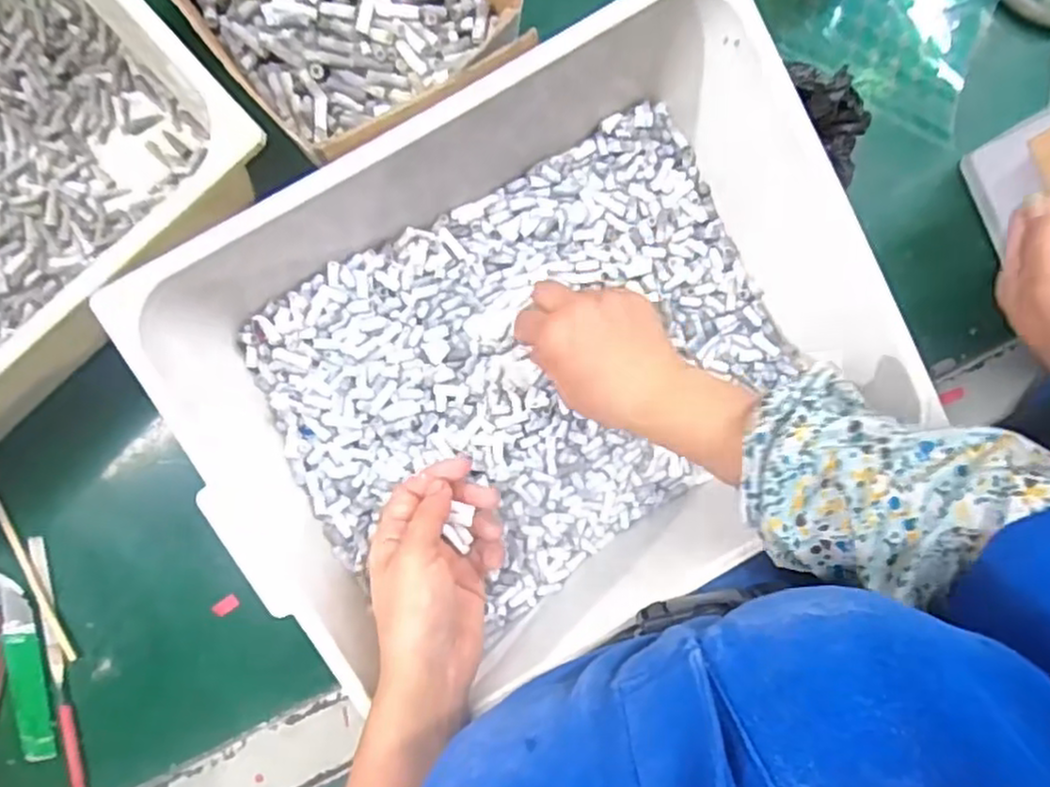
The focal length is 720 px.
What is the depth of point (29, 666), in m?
0.471
